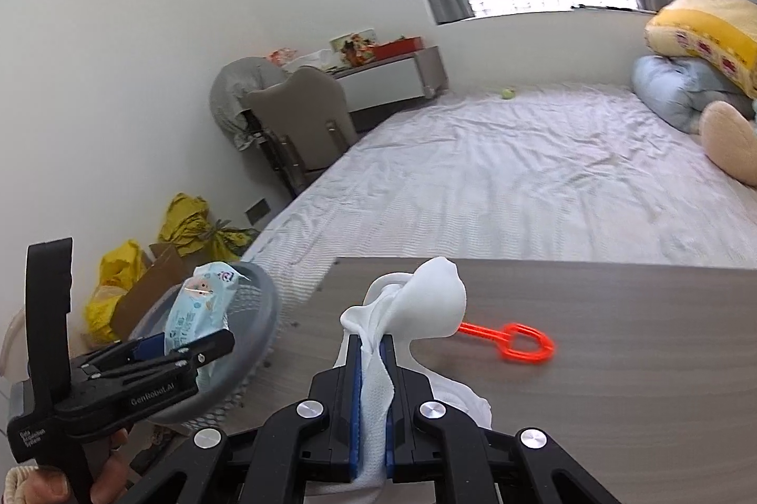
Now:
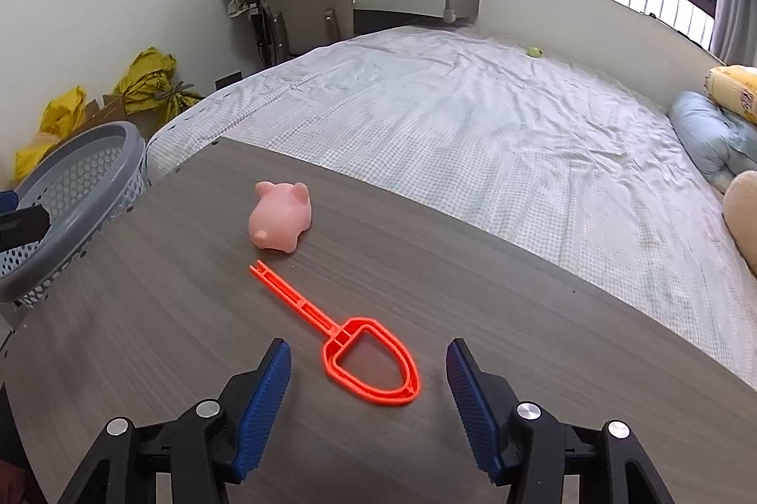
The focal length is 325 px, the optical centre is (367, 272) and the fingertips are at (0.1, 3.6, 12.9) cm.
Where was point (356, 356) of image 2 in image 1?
[514, 345]
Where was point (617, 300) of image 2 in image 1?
[645, 265]
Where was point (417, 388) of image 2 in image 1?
[551, 347]
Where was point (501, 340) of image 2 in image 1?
[579, 311]
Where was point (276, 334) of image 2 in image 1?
[465, 355]
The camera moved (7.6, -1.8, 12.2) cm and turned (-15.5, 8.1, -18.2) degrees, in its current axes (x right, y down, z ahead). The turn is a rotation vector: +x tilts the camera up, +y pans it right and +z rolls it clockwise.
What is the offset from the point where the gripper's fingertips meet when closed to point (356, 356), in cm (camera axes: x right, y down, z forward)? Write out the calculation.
Same point in image 1: (514, 345)
Lens distortion: too large to triangulate
Depth by eye ≈ 14.8 cm
Right of the camera = (x - centre x) * depth / focal length = (356 - 367) * 14.8 / 325 = -0.5 cm
Down from the camera = (y - centre y) * depth / focal length = (356 - 272) * 14.8 / 325 = 3.8 cm
From the fingertips = (right, down, depth) - fingertips = (-0.5, 3.8, 14.8) - (0.1, 3.6, 12.9) = (-0.6, 0.2, 1.9) cm
Between the fingers? no
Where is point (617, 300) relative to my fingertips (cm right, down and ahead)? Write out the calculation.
Same point in image 1: (645, 265)
Lens distortion: too large to triangulate
Depth by eye ≈ 16.1 cm
Right of the camera ≈ 16.0 cm
Down from the camera ≈ 1.8 cm
From the fingertips = (right, down, depth) - fingertips = (16.0, 1.8, 16.1) - (0.1, 3.6, 12.9) = (15.9, -1.8, 3.2) cm
Between the fingers? no
